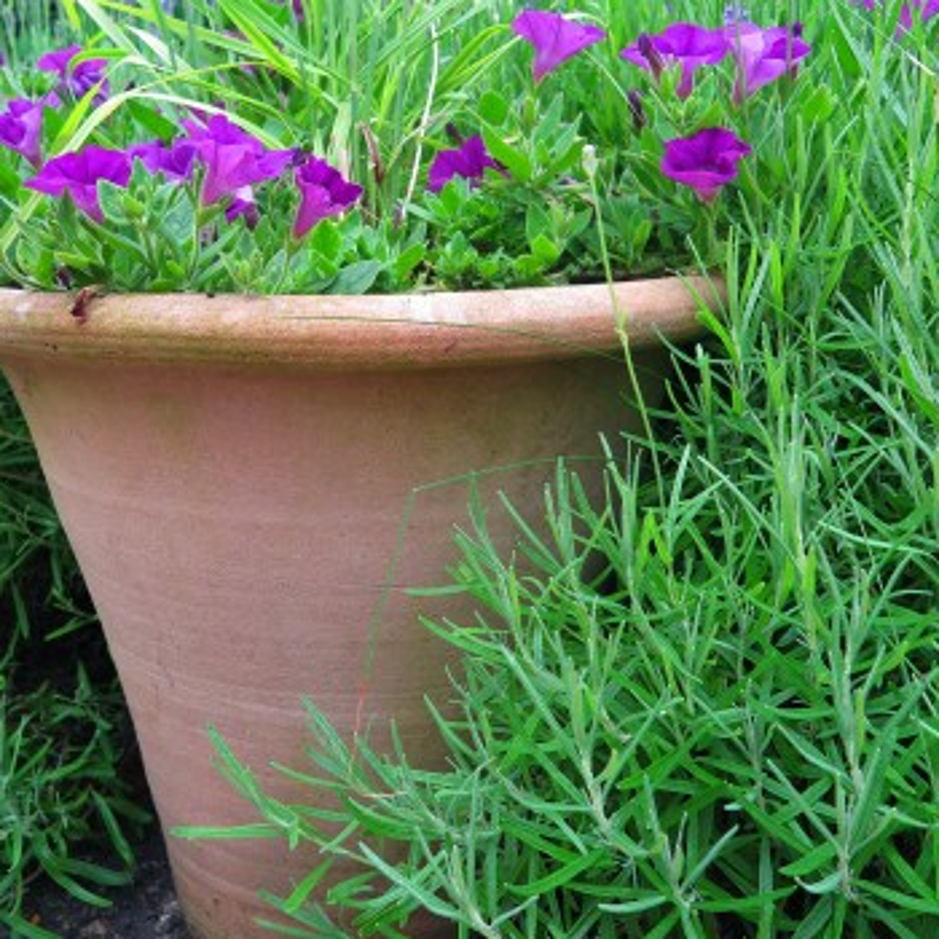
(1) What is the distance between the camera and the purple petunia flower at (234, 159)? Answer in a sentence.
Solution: From where the picture was taken, the purple petunia flower at (234, 159) is about 109.5 cm away.
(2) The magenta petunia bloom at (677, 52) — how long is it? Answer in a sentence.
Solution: The length of the magenta petunia bloom at (677, 52) is about 6.1 cm.
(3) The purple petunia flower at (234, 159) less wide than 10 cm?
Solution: yep
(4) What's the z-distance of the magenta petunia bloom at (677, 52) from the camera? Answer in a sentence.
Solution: Measured from the camera, the magenta petunia bloom at (677, 52) is 118.6 cm away.
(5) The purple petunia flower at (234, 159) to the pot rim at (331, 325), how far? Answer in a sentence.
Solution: The direct distance between the purple petunia flower at (234, 159) and the pot rim at (331, 325) works out to 10.7 cm.
